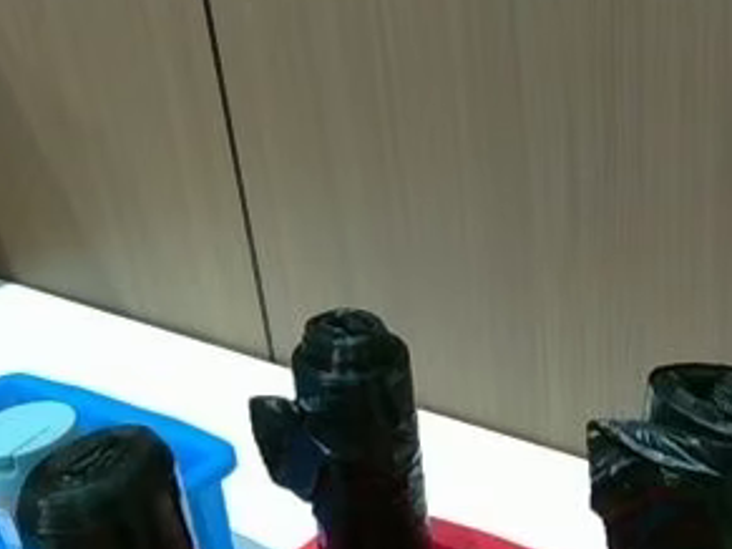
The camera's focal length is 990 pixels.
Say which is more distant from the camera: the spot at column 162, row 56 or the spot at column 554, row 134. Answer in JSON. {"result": "spot at column 162, row 56"}
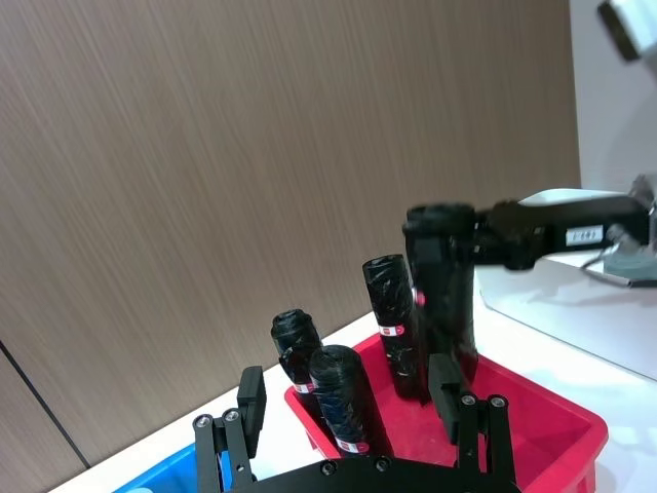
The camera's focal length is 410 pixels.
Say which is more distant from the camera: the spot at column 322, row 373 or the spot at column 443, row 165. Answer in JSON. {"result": "spot at column 443, row 165"}
